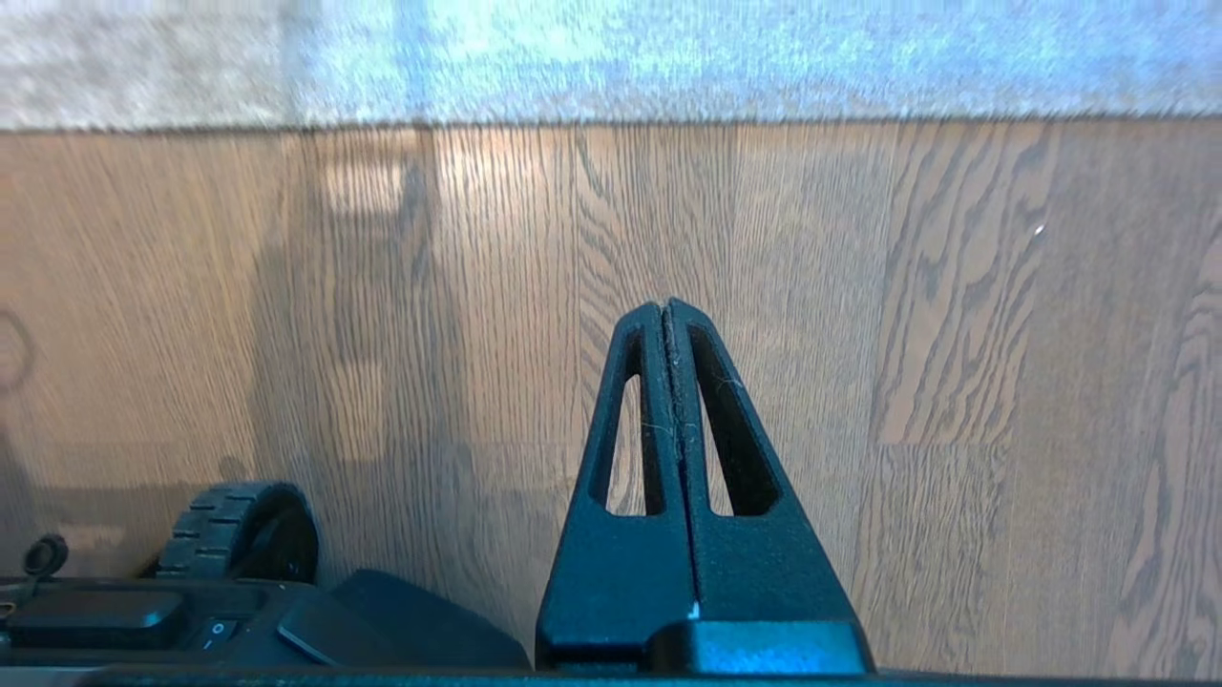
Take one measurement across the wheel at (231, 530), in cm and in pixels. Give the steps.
Real size ≈ 10.9 cm
Edges: (174, 529), (316, 532)
Size in the image = √((316 - 174)² + (532 - 529)²) = 142 px
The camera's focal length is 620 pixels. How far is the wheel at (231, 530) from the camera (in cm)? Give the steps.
Distance = focal length · real size / size in the image = 620 · 10.9 / 142 = 47.6 cm
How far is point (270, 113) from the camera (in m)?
0.474
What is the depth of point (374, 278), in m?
0.517
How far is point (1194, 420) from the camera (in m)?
0.527
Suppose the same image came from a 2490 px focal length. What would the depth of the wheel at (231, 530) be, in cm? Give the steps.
Distance = focal length · real size / size in the image = 2490 · 10.9 / 142 = 191.1 cm
